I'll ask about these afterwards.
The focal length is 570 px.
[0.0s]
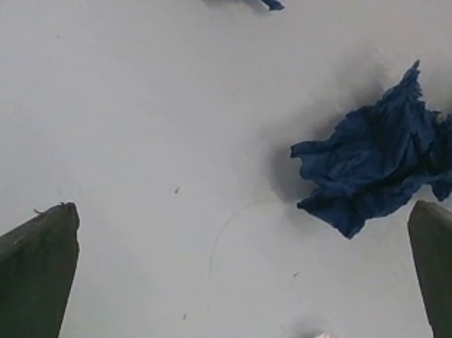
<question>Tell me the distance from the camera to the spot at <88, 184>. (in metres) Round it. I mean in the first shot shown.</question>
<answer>0.32</answer>
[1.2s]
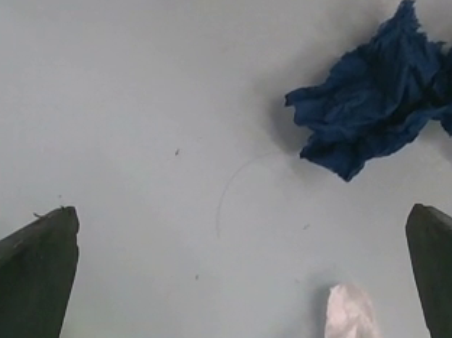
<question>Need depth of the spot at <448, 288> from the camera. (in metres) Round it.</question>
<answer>0.12</answer>
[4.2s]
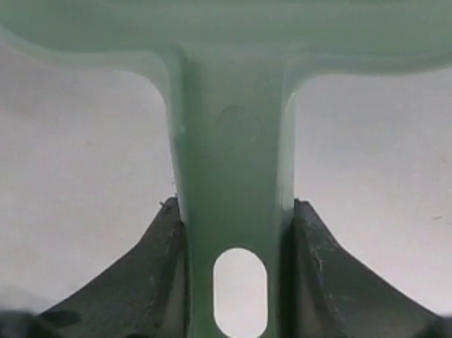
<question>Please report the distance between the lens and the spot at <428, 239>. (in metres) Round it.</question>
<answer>0.21</answer>
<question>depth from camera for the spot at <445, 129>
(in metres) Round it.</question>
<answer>0.19</answer>
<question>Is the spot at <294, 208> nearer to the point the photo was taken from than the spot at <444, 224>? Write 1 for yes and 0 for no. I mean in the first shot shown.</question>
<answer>0</answer>
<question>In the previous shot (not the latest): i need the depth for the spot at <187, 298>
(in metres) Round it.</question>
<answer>0.32</answer>
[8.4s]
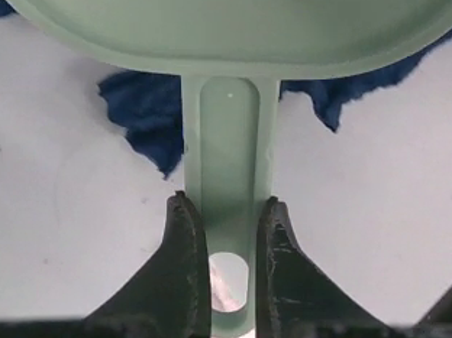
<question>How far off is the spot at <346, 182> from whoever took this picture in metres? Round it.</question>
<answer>0.34</answer>
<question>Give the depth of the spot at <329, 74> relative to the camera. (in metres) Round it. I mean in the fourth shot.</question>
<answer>0.13</answer>
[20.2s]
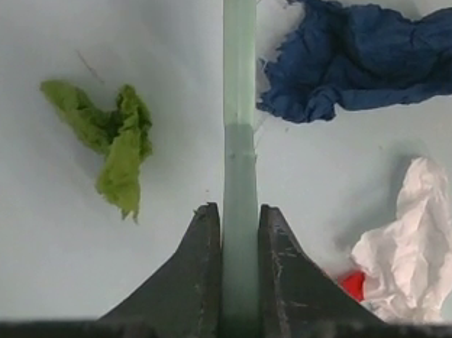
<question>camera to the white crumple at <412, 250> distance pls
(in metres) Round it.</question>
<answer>0.33</answer>
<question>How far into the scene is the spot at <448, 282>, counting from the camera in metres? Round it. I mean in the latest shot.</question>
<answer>0.34</answer>
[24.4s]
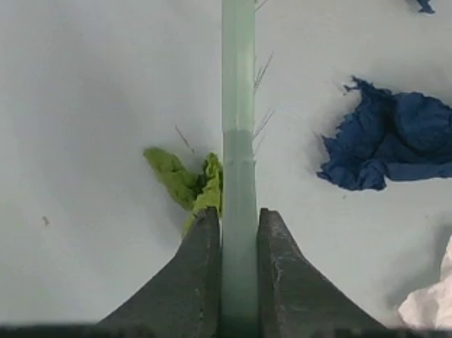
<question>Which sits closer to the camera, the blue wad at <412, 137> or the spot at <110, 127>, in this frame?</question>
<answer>blue wad at <412, 137></answer>
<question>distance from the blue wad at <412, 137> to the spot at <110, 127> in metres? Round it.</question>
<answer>0.22</answer>
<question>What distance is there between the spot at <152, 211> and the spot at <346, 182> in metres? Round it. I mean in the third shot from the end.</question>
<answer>0.12</answer>
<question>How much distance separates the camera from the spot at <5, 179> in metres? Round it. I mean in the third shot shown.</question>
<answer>0.18</answer>
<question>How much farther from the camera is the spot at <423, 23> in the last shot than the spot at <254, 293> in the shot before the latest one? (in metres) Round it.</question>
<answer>0.27</answer>
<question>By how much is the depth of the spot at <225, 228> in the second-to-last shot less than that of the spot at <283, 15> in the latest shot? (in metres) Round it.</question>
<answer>0.27</answer>
